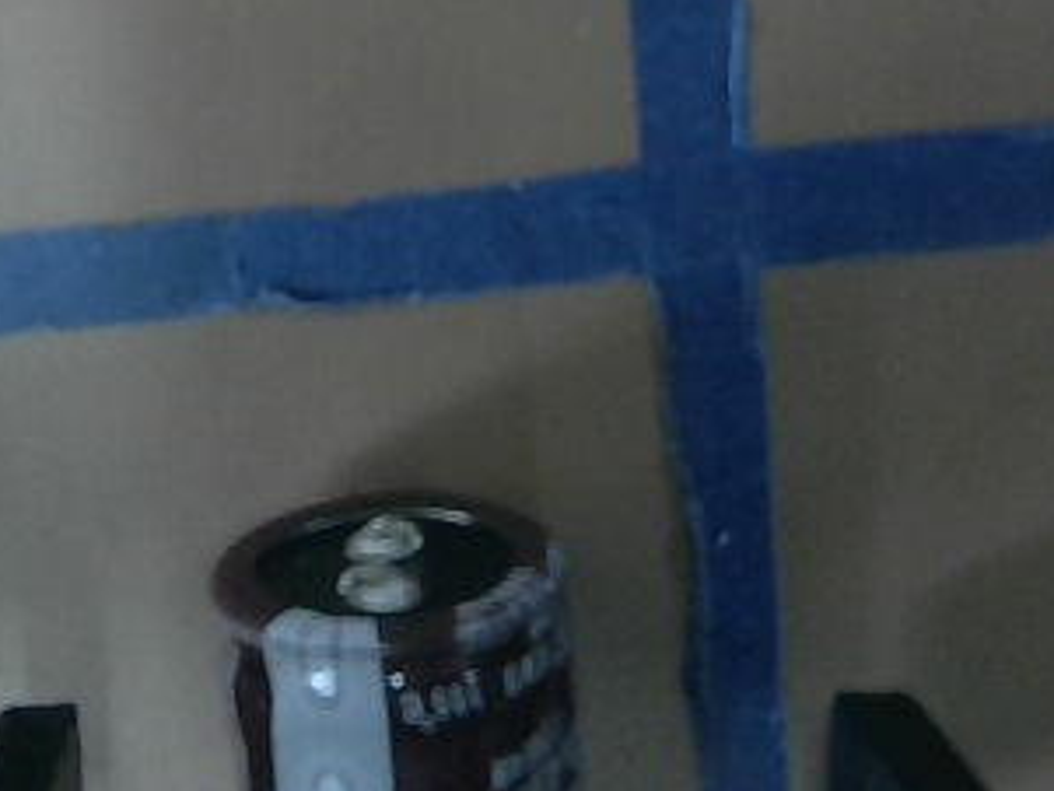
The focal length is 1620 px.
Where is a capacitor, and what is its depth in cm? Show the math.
Location: (400, 621)
Edges: (249, 780), (577, 751)
Apparent size = √((577 - 249)² + (780 - 751)²) = 329 px
True size ≈ 2.8 cm
Distance = focal length · true size / apparent size = 1620 · 2.8 / 329 = 13.8 cm
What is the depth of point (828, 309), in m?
0.147
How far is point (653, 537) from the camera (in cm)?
15.2
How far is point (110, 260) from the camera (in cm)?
14.9
